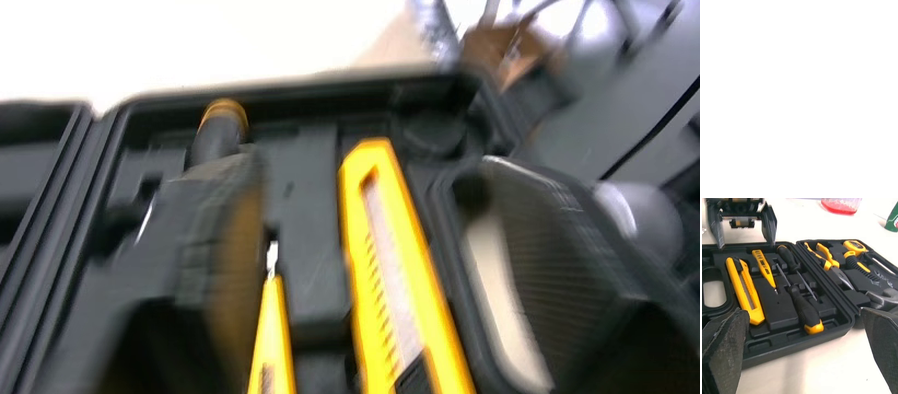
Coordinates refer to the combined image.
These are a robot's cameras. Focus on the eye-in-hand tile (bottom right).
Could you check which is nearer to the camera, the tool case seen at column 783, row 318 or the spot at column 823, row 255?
The tool case seen at column 783, row 318 is closer.
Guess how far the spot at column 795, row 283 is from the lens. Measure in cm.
It's about 25.6 centimetres away.
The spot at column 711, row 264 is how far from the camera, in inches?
Approximately 10.4 inches.
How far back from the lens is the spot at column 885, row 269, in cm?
The camera is 32.8 centimetres from the spot at column 885, row 269.
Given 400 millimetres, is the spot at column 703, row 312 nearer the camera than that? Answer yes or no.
Yes.
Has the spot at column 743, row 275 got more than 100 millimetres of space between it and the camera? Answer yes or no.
Yes.
